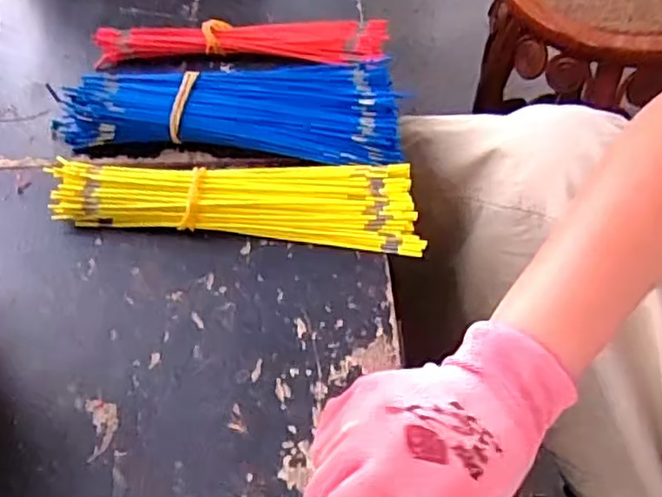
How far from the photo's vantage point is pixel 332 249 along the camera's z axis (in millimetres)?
434

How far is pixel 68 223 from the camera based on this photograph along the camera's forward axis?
451 millimetres

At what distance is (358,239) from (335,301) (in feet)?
0.159

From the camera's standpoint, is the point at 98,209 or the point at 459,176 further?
the point at 459,176

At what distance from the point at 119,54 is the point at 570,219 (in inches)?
15.64

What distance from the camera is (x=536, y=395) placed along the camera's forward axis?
0.984ft

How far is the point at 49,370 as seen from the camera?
0.388 m

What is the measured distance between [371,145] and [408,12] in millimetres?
1227

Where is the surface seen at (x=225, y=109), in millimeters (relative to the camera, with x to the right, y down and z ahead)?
(-76, -100, 483)

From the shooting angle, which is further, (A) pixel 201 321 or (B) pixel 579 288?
(A) pixel 201 321

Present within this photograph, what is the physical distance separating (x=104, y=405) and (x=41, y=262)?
11.9 centimetres

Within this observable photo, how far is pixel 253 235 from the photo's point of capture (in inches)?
17.37

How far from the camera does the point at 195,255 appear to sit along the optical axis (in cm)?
43.3

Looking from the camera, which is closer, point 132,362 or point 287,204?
point 132,362

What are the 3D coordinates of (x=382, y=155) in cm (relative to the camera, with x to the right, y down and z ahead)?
(3.6, -6.5, 47.2)

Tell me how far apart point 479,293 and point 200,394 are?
236mm

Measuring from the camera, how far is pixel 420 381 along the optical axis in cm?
29.2

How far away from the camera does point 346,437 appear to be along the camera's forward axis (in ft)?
0.895

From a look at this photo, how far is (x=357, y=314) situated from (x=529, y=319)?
0.115 metres

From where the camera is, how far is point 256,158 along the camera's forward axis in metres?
0.482

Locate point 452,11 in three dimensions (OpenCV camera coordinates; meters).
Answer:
(0.290, -0.566, 1.602)

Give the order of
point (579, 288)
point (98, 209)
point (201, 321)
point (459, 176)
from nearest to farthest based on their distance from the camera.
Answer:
1. point (579, 288)
2. point (201, 321)
3. point (98, 209)
4. point (459, 176)

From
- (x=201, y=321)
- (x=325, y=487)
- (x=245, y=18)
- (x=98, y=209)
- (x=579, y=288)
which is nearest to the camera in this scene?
(x=325, y=487)
